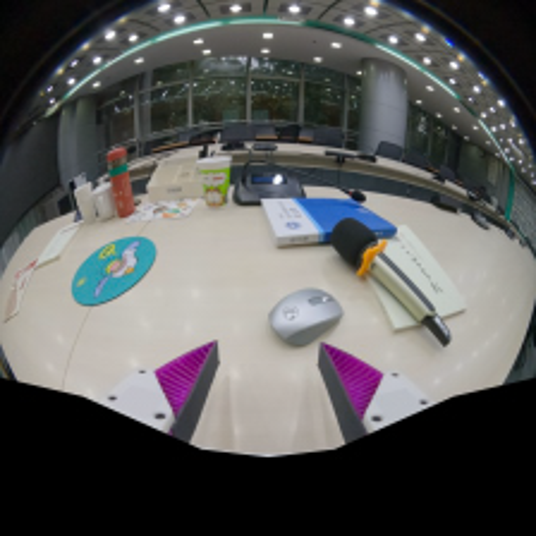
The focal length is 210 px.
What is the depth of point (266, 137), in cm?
301.0
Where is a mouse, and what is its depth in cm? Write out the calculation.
Location: (302, 314)
Endpoints: (291, 295), (319, 334)
Apparent span = sqrt((319 - 291)**2 + (334 - 295)**2) = 48 px
Physical span ~ 5.8 cm
Distance from the camera = focal length * physical span / apparent span = 210 * 5.8 / 48 = 25.4 cm
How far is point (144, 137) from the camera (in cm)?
362.8
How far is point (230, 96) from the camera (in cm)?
358.3
